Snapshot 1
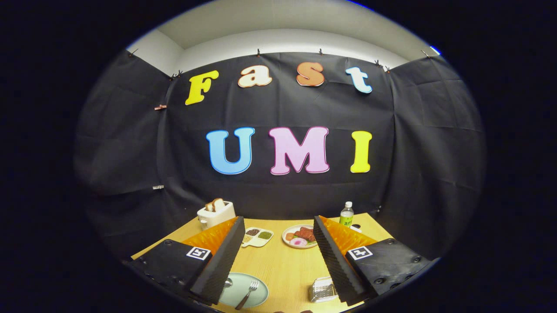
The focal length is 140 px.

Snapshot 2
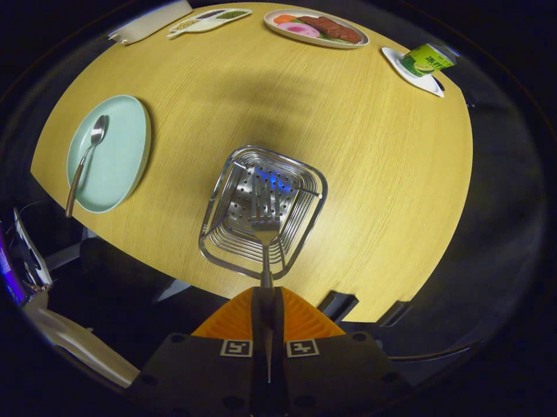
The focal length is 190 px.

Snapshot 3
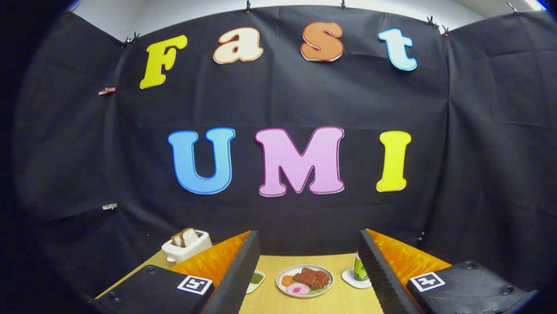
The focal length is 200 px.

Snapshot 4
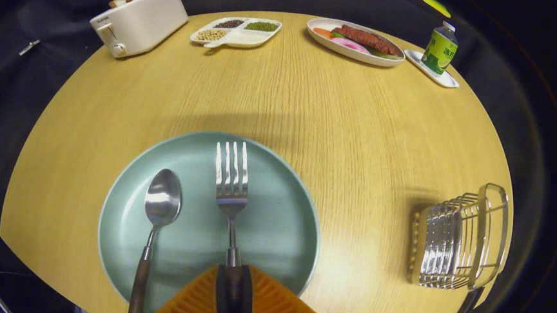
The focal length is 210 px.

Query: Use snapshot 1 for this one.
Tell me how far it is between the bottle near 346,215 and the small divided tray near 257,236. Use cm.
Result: 43.5 cm.
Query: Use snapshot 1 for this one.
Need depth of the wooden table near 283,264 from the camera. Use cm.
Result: 40.6 cm.
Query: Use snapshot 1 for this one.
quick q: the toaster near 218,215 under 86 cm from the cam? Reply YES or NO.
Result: YES.
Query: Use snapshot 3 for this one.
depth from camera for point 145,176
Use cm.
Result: 88.4 cm.
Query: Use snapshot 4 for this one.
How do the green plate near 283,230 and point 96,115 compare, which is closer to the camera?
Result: The green plate near 283,230.
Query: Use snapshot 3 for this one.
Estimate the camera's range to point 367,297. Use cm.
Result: 45.6 cm.
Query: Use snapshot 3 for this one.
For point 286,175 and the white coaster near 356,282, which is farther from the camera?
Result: Point 286,175.
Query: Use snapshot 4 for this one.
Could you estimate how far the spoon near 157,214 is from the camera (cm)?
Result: 16.6 cm.
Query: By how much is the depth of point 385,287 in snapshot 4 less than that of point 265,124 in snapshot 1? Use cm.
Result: 64.7 cm.
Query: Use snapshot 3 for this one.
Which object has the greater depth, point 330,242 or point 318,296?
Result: Point 330,242.
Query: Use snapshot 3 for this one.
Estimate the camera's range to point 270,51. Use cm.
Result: 74.5 cm.
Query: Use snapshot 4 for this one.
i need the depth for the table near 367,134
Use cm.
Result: 24.0 cm.
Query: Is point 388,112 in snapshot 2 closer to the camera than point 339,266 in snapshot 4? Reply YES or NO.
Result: NO.
